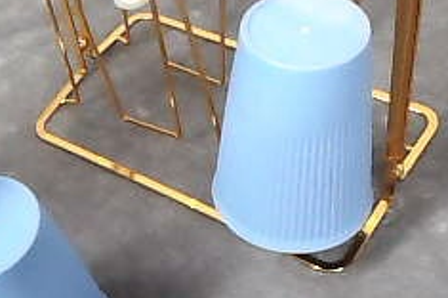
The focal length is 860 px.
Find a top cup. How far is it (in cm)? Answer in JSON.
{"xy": [292, 121], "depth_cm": 37.6}
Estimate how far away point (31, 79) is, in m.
0.60
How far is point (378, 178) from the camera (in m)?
0.49
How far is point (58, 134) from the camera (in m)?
0.56
